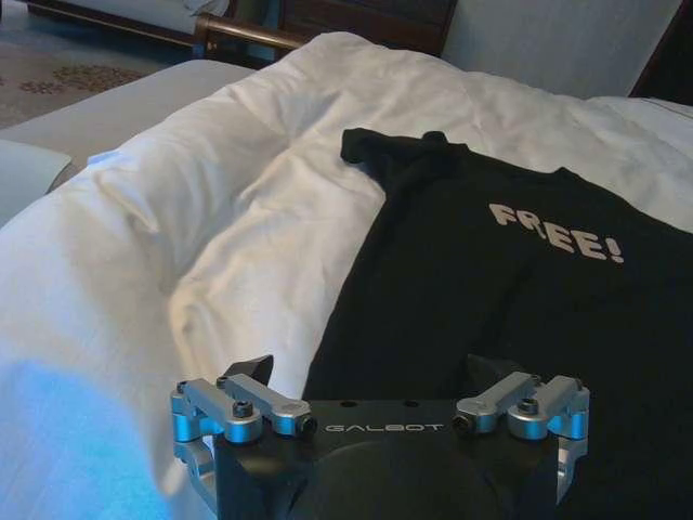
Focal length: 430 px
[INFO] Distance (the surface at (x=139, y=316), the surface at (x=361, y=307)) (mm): 161
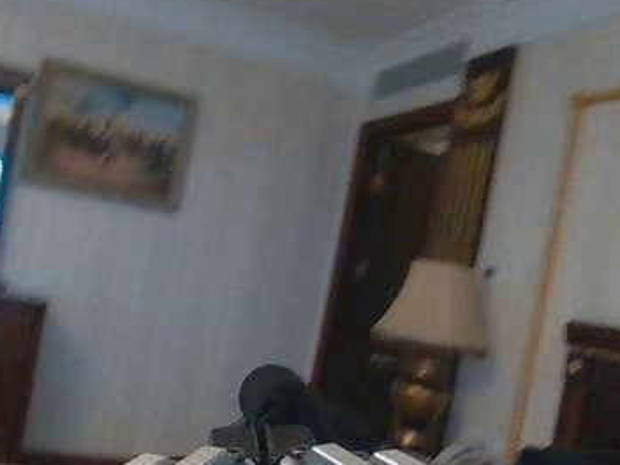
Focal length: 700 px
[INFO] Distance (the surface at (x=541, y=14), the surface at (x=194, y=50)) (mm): 1627
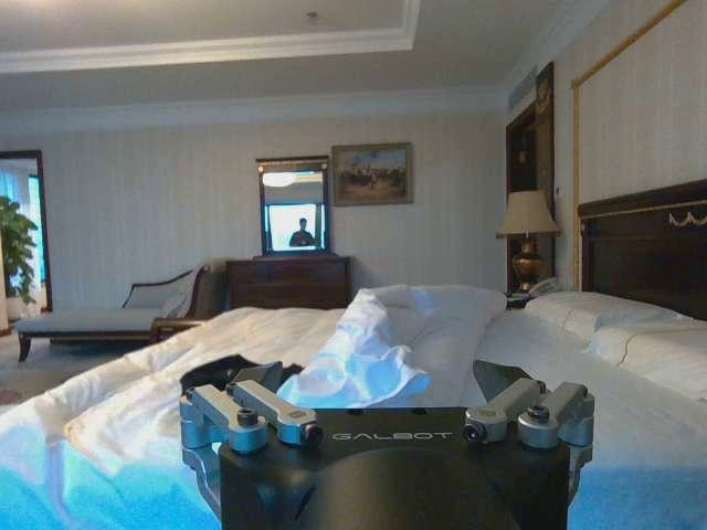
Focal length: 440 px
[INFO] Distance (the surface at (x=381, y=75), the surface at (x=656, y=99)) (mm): 2402
